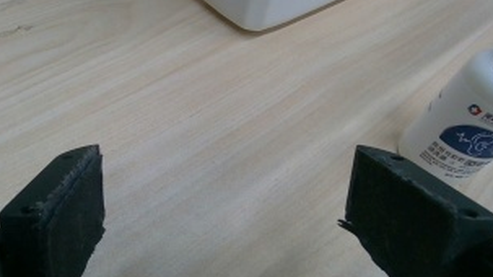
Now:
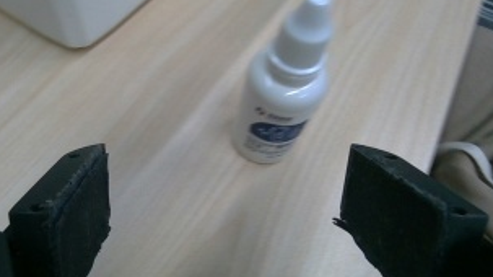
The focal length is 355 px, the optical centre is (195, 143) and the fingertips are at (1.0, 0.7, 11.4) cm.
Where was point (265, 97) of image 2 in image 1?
[489, 92]
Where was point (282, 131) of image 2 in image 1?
[489, 141]
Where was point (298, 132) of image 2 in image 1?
out of view
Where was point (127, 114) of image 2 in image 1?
[287, 100]
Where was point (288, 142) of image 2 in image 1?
[484, 161]
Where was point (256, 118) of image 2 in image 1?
[463, 119]
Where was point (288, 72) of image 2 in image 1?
out of view
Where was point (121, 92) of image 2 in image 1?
[283, 78]
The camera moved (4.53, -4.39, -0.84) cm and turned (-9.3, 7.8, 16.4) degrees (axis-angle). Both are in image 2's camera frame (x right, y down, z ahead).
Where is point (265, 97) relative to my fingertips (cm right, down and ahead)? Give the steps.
Same point in image 1: (489, 92)
Lens distortion: small
Corrected for the turn = (489, 92) rotated by (9.3, -7.8, -16.4) degrees = (396, -33)
Disparity in x = 396 - 265 = 131 px
Pixels from centre = 396 - 195 = 201 px
Depth = (focal length * move right - pixels from centre * move ahead) / disparity = (355 * 4.53 - 201 * (-0.84)) / 131 = (1608.15 - (-168.84)) / 131 = 1776.99 / 131 = 13.6 cm
Right of the camera = (x - centre x) * depth / focal length = (265 - 195) * 13.6 / 355 = 2.7 cm
Down from the camera = (y - centre y) * depth / focal length = (97 - 143) * 13.6 / 355 = -1.8 cm
From the fingertips = (right, down, depth) - fingertips = (2.7, -1.8, 13.6) - (1.0, 0.7, 11.4) = (1.7, -2.5, 2.2) cm
Would the fingertips close on that exact spot? no
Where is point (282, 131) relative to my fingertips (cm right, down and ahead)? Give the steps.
Same point in image 1: (489, 141)
Lens distortion: small
Corrected for the turn = (489, 141) rotated by (9.3, -7.8, -16.4) degrees = (404, 15)
Disparity in x = 404 - 282 = 122 px
Pixels from centre = 404 - 195 = 209 px
Depth = (focal length * move right - pixels from centre * move ahead) / disparity = (355 * 4.53 - 209 * (-0.84)) / 122 = (1608.15 - (-175.56)) / 122 = 1783.71 / 122 = 14.6 cm
Right of the camera = (x - centre x) * depth / focal length = (282 - 195) * 14.6 / 355 = 3.6 cm
Down from the camera = (y - centre y) * depth / focal length = (131 - 143) * 14.6 / 355 = -0.5 cm
From the fingertips = (right, down, depth) - fingertips = (3.6, -0.5, 14.6) - (1.0, 0.7, 11.4) = (2.6, -1.2, 3.2) cm
Would the fingertips close on that exact spot? no
